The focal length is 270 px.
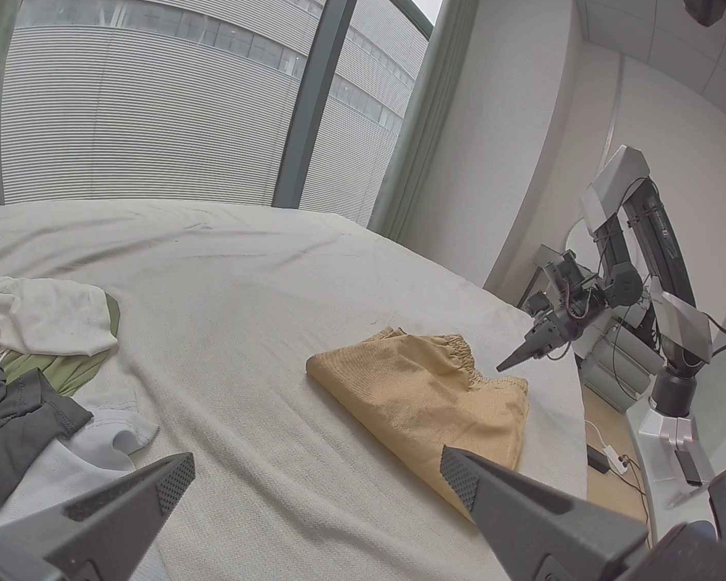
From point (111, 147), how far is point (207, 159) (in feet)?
1.429

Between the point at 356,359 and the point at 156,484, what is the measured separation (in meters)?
0.266

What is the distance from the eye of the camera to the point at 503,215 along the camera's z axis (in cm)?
184.6

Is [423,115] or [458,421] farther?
[423,115]

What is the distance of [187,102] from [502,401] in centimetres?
142.7

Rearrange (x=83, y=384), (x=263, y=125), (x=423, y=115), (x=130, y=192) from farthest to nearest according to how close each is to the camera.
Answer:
(x=423, y=115) → (x=263, y=125) → (x=130, y=192) → (x=83, y=384)

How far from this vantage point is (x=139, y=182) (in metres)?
0.842

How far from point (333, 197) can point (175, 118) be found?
101.7cm

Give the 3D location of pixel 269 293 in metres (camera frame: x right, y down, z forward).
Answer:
(-0.160, 0.003, 0.437)

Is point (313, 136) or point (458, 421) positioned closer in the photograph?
point (458, 421)

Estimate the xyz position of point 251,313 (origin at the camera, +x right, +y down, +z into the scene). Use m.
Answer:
(-0.163, 0.033, 0.366)

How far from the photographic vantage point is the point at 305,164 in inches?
53.65

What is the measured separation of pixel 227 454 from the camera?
0.567 feet

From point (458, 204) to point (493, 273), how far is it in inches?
22.94

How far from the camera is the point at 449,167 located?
1978 millimetres

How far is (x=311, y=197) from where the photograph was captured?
1.555 m

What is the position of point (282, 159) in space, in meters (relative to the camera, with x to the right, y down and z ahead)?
(-0.424, -0.745, 1.379)

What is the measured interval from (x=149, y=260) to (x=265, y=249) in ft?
0.917

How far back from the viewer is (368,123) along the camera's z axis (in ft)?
5.274

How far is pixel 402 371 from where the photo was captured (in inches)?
12.82

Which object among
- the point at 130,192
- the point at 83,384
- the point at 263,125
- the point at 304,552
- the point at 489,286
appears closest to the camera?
the point at 304,552

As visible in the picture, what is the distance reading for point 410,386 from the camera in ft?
0.954

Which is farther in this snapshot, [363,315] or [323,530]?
[363,315]
